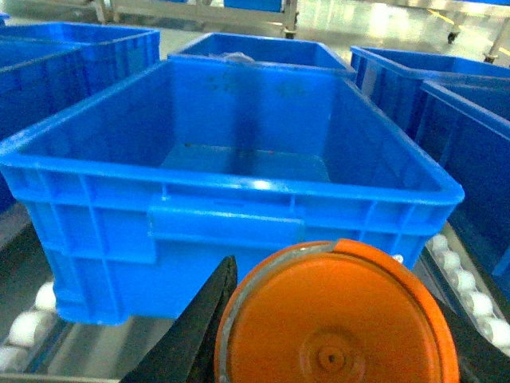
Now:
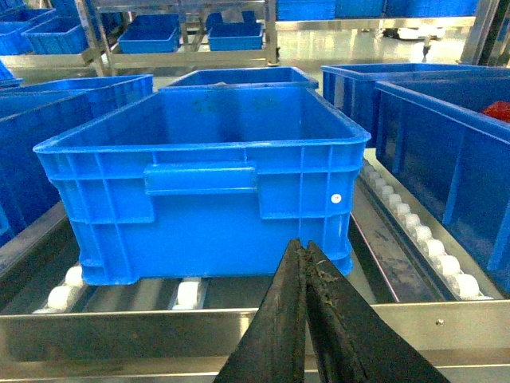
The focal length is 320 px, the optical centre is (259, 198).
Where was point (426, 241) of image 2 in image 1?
[470, 293]
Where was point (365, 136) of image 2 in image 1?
[458, 194]
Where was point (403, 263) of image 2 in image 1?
hidden
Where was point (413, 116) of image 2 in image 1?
[470, 134]
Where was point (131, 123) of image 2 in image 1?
[132, 102]
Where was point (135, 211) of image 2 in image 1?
[131, 246]
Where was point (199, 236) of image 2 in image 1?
hidden
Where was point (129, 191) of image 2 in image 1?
[125, 224]
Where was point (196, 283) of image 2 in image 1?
hidden
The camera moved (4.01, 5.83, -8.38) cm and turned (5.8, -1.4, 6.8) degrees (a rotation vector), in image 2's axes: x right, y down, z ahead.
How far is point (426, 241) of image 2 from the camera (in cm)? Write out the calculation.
Match in image 1: (470, 293)
Lens distortion: small
With the camera's turn undone = (470, 293) rotated by (-5.8, 1.4, -6.8) degrees = (501, 303)
Shift in x = 501 − 426 = 75 px
Pixels from centre = 501 − 259 = 242 px
Depth = (focal length × move right − pixels from centre × move ahead) / shift = (320 × 4.01 − 242 × (-8.38)) / 75 = (1283.2 − (-2027.96)) / 75 = 3311.16 / 75 = 44.1 cm
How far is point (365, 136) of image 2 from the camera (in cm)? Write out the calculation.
Match in image 1: (458, 194)
Lens distortion: small
With the camera's turn undone = (458, 194) rotated by (-5.8, 1.4, -6.8) degrees = (469, 202)
Shift in x = 469 − 365 = 104 px
Pixels from centre = 469 − 259 = 210 px
Depth = (focal length × move right − pixels from centre × move ahead) / shift = (320 × 4.01 − 210 × (-8.38)) / 104 = (1283.2 − (-1759.8)) / 104 = 3043 / 104 = 29.3 cm
